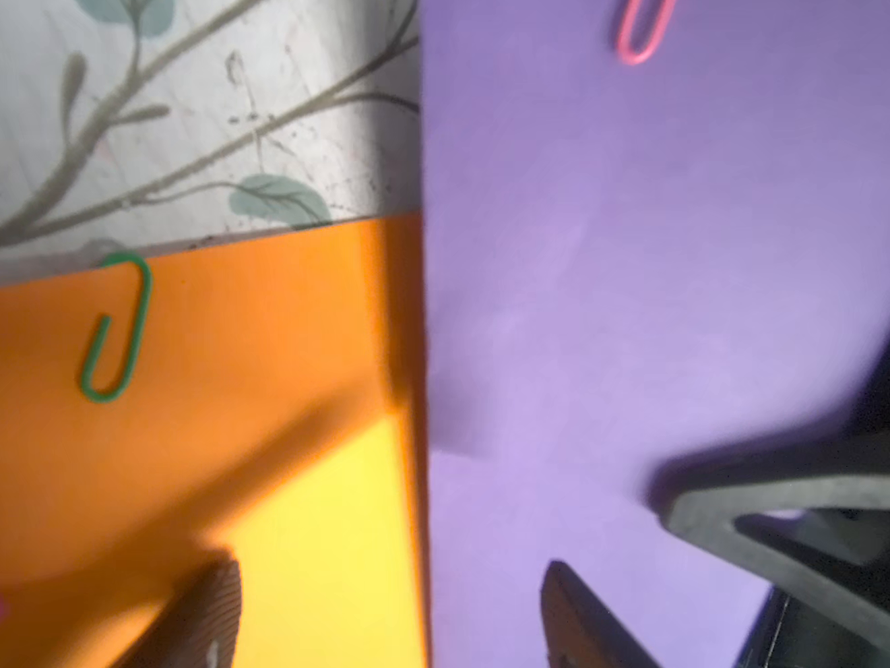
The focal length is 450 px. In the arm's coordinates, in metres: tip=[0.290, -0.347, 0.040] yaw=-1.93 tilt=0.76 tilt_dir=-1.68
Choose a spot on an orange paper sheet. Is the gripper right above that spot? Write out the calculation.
Orange paper sheet: at (227, 345)
Spot straight below the gripper: (323, 527)
Offset right in the image ≈ -0.019 m
Offset up in the image ≈ 0.047 m
Image right, in the arm's axes = (cos(yaw), sin(yaw)) = (cos(-1.93), sin(-1.93)) = (-0.352, -0.936)
Image up, in the arm's axes = (-sin(yaw), cos(yaw)) = (0.936, -0.352)
Move = offset right × image right + offset up × image up = -0.019 × (-0.352, -0.936) + 0.047 × (0.936, -0.352) = (0.051, 0.001) m
Goal = tip + move = (0.290, -0.347) + (0.051, 0.001) = (0.341, -0.346) m
Distance to move = √(0.051² + 0.001²) = 0.051 m
Lined up (within 0.02 m)? 0.051 ≥ 0.02, so no
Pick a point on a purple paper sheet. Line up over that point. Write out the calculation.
Purple paper sheet: at (648, 276)
Spot straight below the gripper: (323, 527)
Offset right in the image ≈ 0.050 m
Offset up in the image ≈ 0.057 m
Image right, in the arm's axes = (cos(yaw), sin(yaw)) = (cos(-1.93), sin(-1.93)) = (-0.352, -0.936)
Image up, in the arm's axes = (-sin(yaw), cos(yaw)) = (0.936, -0.352)
Move = offset right × image right + offset up × image up = 0.050 × (-0.352, -0.936) + 0.057 × (0.936, -0.352) = (0.036, -0.067) m
Goal = tip + move = (0.290, -0.347) + (0.036, -0.067) = (0.326, -0.414) m
Distance to move = √(0.036² + (-0.067)²) = 0.076 m
Lined up already (within 0.02 m)? 0.076 ≥ 0.02, so no
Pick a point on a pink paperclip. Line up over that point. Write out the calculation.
Pink paperclip: at (648, 1)
Spot straight below the gripper: (323, 527)
Offset right in the image ≈ 0.035 m
Offset up in the image ≈ 0.101 m
Image right, in the arm's axes = (cos(yaw), sin(yaw)) = (cos(-1.93), sin(-1.93)) = (-0.352, -0.936)
Image up, in the arm's axes = (-sin(yaw), cos(yaw)) = (0.936, -0.352)
Move = offset right × image right + offset up × image up = 0.035 × (-0.352, -0.936) + 0.101 × (0.936, -0.352) = (0.082, -0.068) m
Goal = tip + move = (0.290, -0.347) + (0.082, -0.068) = (0.372, -0.415) m
Distance to move = √(0.082² + (-0.068)²) = 0.107 m
Lined up already (within 0.02 m)? 0.107 ≥ 0.02, so no
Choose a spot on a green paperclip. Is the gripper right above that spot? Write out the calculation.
Green paperclip: at (116, 329)
Spot straight below the gripper: (323, 527)
Offset right in the image ≈ -0.037 m
Offset up in the image ≈ 0.055 m
Image right, in the arm's axes = (cos(yaw), sin(yaw)) = (cos(-1.93), sin(-1.93)) = (-0.352, -0.936)
Image up, in the arm's axes = (-sin(yaw), cos(yaw)) = (0.936, -0.352)
Move = offset right × image right + offset up × image up = -0.037 × (-0.352, -0.936) + 0.055 × (0.936, -0.352) = (0.065, 0.015) m
Goal = tip + move = (0.290, -0.347) + (0.065, 0.015) = (0.355, -0.332) m
Distance to move = √(0.065² + 0.015²) = 0.067 m
Lined up (within 0.02 m)? 0.067 ≥ 0.02, so no
